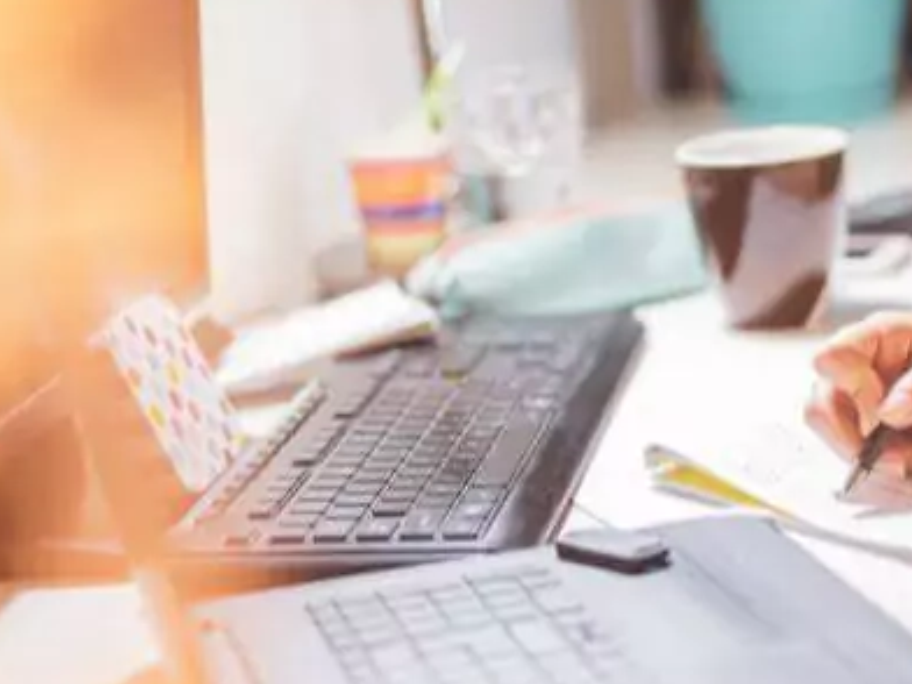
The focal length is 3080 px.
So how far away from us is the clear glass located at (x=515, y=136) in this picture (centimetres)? 185 cm.
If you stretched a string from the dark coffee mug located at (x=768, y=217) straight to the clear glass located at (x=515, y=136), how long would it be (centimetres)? 36 cm.
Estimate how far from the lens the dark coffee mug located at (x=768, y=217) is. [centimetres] 153 cm.
